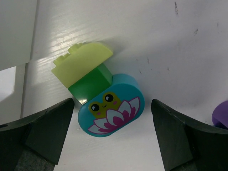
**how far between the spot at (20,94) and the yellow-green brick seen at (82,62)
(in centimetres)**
8.1 cm

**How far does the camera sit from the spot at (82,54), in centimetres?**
11.0 cm

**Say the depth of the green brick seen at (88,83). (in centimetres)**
11.5 cm

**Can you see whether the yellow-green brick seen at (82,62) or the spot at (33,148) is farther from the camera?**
The yellow-green brick seen at (82,62)

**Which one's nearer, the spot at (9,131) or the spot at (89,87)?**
The spot at (9,131)

